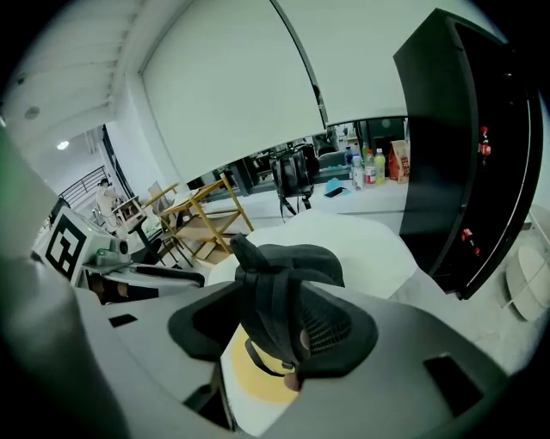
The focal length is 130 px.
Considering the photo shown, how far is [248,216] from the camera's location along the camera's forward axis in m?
1.077

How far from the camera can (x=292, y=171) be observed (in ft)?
2.520

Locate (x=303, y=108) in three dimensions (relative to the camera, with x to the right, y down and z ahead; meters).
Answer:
(0.169, -0.647, 0.611)

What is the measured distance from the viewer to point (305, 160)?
0.754 m

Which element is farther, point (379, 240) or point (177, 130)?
point (177, 130)

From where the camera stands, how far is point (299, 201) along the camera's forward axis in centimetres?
79.0

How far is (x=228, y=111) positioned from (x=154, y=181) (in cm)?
152.6

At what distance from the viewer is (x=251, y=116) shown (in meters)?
0.731

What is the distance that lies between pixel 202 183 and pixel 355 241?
1.931m

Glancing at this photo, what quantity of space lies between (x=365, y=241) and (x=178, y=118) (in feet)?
5.588

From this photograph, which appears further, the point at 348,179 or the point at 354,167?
the point at 348,179

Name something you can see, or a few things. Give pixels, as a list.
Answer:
- backpack [292, 257]

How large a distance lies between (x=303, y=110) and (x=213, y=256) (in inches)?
53.55

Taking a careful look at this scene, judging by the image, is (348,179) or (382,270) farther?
(348,179)

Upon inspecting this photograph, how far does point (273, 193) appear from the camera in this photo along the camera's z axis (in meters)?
1.071

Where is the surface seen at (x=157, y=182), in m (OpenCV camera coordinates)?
(-1.607, -0.498, 1.367)

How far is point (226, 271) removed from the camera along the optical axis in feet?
1.694

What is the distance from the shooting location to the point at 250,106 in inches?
27.02
